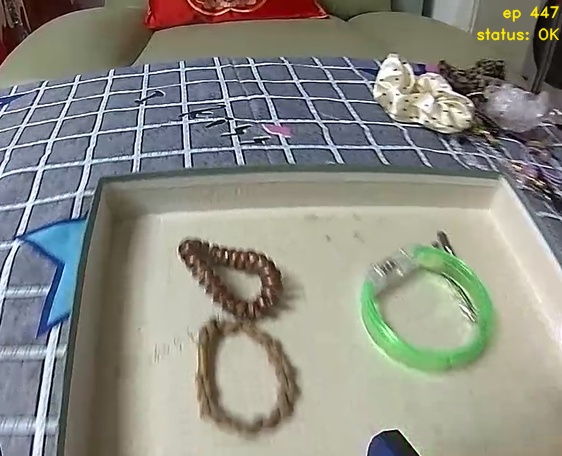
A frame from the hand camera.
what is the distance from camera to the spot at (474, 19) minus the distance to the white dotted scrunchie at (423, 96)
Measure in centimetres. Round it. 70cm
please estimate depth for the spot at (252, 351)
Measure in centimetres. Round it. 21cm
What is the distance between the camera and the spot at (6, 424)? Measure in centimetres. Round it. 17cm
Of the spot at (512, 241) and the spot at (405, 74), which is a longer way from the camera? The spot at (405, 74)
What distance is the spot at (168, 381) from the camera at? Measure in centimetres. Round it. 20cm
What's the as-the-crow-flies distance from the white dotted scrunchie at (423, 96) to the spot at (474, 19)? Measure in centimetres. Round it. 96cm
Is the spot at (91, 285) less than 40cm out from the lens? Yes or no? Yes
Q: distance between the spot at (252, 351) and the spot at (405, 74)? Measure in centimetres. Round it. 32cm
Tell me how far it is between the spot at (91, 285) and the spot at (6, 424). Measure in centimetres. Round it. 8cm
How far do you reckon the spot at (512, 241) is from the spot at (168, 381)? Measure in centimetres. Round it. 26cm
